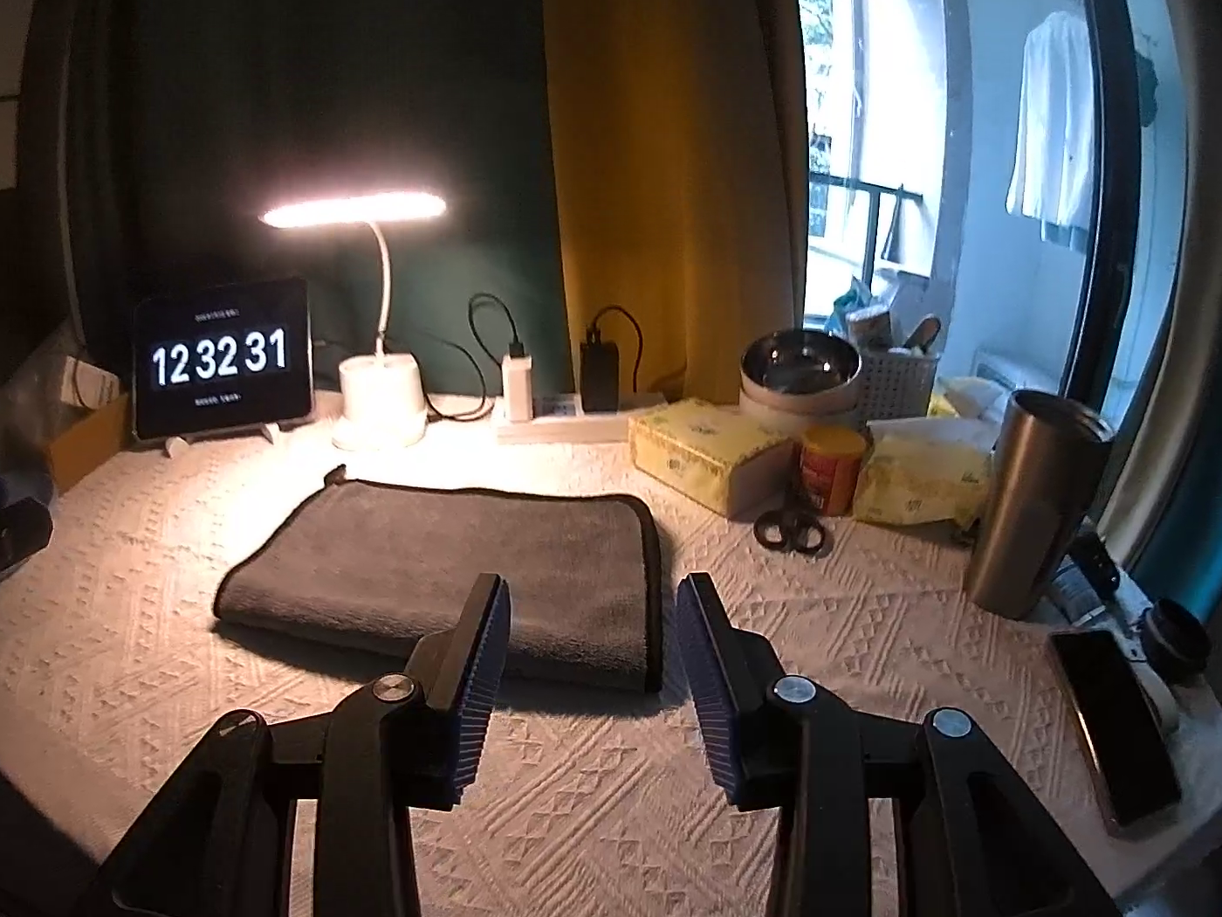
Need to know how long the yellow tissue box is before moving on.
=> 0.146m
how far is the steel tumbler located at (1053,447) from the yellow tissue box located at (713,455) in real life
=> 0.264m
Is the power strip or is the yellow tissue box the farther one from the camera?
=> the power strip
